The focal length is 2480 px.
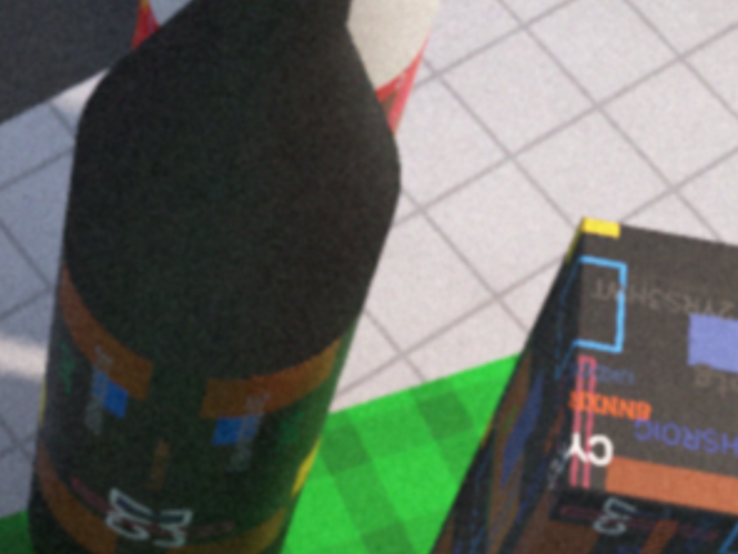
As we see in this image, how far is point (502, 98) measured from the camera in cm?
83.1

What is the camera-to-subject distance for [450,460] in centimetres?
75.2

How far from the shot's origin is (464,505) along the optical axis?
2.070 ft

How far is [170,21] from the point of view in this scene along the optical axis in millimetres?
540

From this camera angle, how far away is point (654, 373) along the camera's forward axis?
1.706ft

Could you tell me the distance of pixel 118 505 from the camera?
0.642 metres

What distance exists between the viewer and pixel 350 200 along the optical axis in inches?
21.58

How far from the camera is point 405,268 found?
788mm

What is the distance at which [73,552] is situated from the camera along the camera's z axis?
0.680 m
